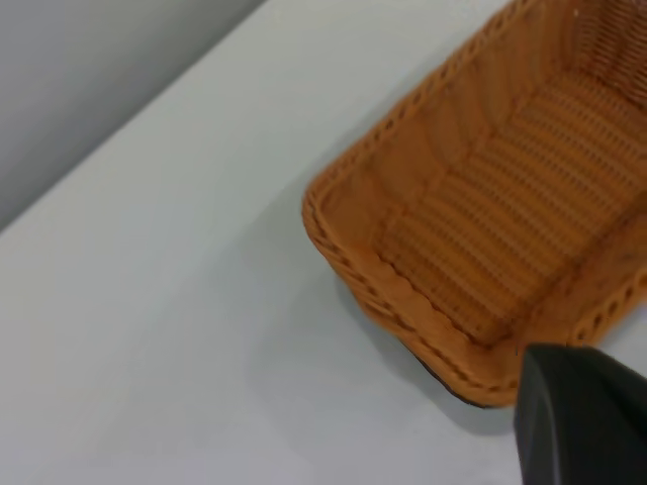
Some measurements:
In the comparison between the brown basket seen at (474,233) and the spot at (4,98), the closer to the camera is the brown basket seen at (474,233).
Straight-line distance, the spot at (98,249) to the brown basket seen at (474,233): 38.3 centimetres.
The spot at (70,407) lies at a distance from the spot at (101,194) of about 22.4 centimetres.
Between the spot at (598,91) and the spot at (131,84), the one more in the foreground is the spot at (598,91).
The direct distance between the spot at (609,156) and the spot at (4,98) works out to 54.1 centimetres.
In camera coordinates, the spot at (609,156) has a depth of 50.8 centimetres.
